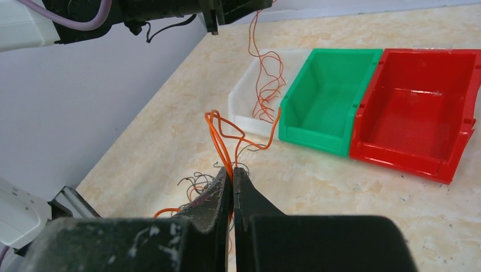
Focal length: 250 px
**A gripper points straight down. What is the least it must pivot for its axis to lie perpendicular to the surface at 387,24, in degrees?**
0 deg.

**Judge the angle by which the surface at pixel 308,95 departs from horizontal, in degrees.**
87 deg.

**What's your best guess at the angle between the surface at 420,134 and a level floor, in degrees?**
1 deg.

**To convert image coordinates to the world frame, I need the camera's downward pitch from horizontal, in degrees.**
45 deg.

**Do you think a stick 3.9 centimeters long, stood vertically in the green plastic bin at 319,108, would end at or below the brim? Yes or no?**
Yes.

